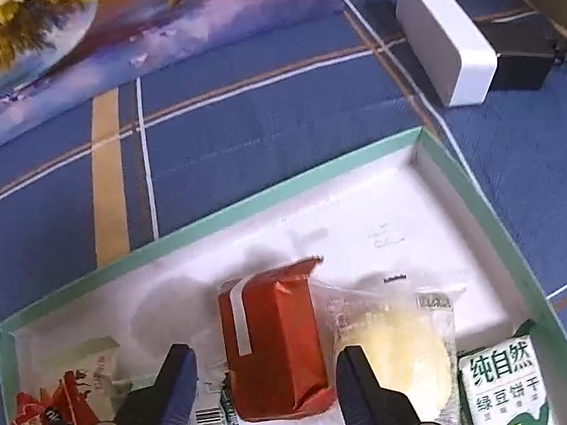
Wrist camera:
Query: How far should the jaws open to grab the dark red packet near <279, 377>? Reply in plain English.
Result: About 4.6 cm across.
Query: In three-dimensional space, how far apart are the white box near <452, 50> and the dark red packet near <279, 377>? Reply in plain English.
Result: Around 22.6 cm, point to point.
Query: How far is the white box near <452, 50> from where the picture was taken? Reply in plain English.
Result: Around 22.4 cm.
